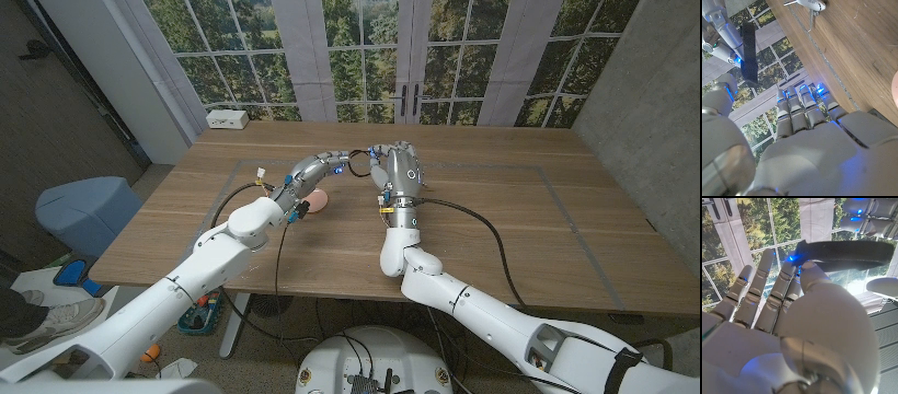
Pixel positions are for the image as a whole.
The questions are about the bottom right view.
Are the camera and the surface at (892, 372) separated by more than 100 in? no
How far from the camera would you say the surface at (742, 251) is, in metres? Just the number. 0.493
